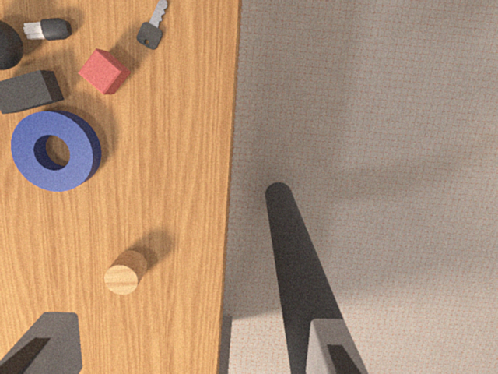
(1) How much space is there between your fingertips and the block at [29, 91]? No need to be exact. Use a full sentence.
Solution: The gap between the jaw tips and the block at [29, 91] is about 0.28 m.
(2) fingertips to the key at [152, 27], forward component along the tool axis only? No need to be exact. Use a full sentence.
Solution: Moving straight along its axis, the tool tip reaches the level of the key at [152, 27] after 0.23 m.
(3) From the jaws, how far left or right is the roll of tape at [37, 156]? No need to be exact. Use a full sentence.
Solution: Centering the tool tip on the roll of tape at [37, 156] calls for a sideways translation of 0.17 m to the left.
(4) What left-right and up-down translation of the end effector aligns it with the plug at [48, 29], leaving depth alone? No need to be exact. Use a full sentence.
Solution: Along its own axes, the gripper should go toward the plug at [48, 29] by 0.14 m to the left and 0.12 m up.
